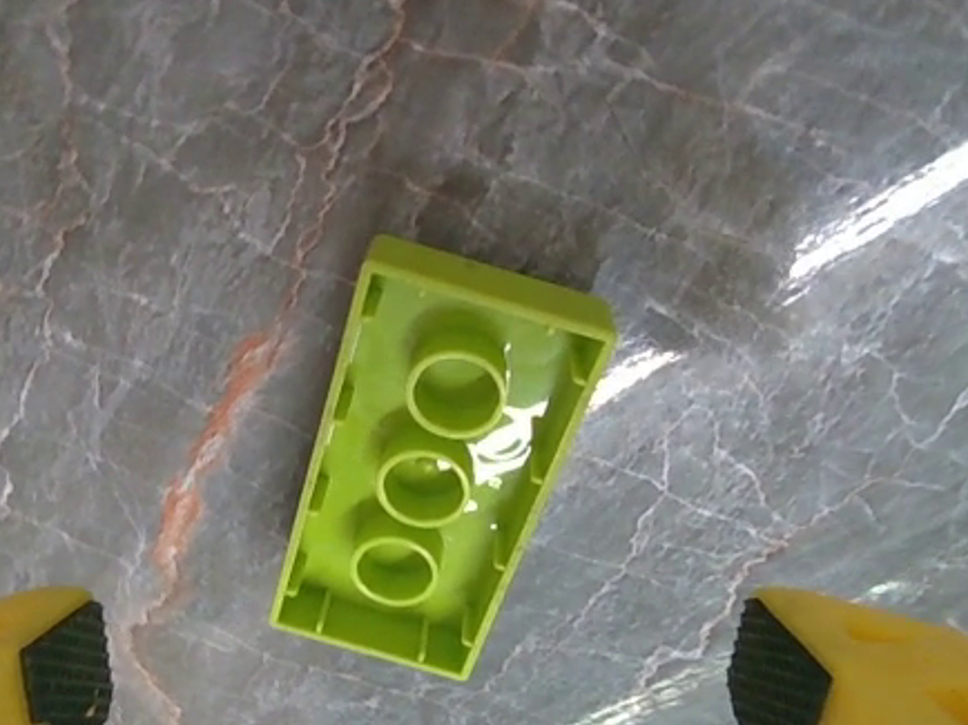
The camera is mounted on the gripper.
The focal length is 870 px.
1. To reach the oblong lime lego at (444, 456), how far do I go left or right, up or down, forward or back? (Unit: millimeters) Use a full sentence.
Relative to the jaws and in their own frame, the oblong lime lego at (444, 456) is 4 mm right, 3 mm up and 26 mm forward.
